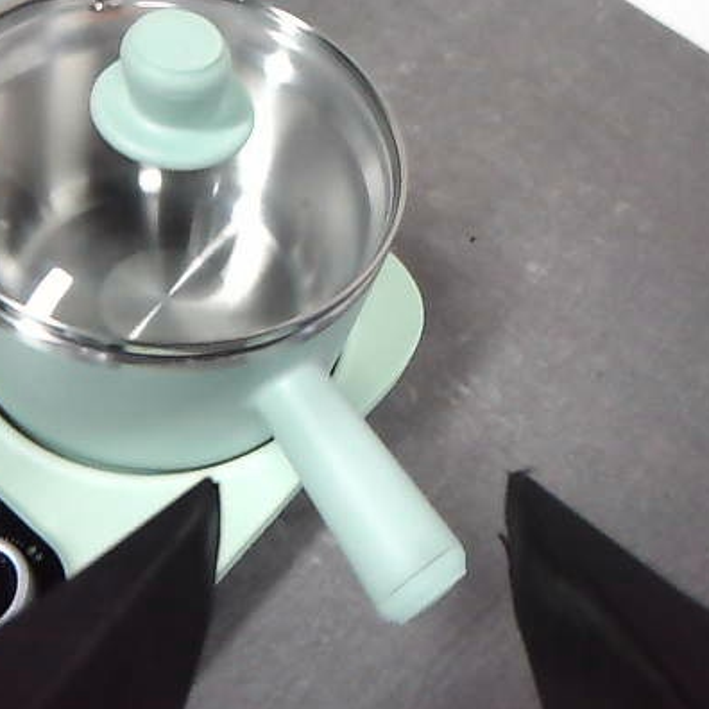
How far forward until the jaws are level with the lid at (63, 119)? Still 186 millimeters.
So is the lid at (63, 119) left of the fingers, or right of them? Looks like left.
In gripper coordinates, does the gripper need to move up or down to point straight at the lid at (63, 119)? It's up in the gripper's frame.
